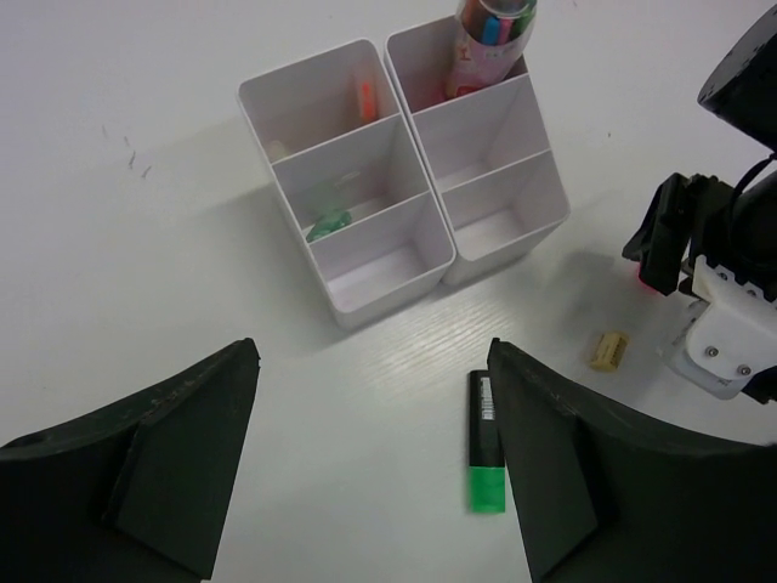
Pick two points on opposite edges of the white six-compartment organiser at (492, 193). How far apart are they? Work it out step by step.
True span ≈ 19.8 cm
Opposite edges: (282, 211), (539, 109)
Apparent span = √((539 - 282)² + (211 - 109)²) = 277 px
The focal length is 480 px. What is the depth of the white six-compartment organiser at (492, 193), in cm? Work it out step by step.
Depth = focal length · true span / apparent span = 480 · 19.8 / 277 = 34.3 cm
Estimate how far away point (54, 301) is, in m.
0.37
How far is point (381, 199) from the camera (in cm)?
41.8
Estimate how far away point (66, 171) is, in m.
0.40
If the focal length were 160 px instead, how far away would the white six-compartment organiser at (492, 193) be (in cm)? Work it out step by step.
Depth = focal length · true span / apparent span = 160 · 19.8 / 277 = 11.4 cm
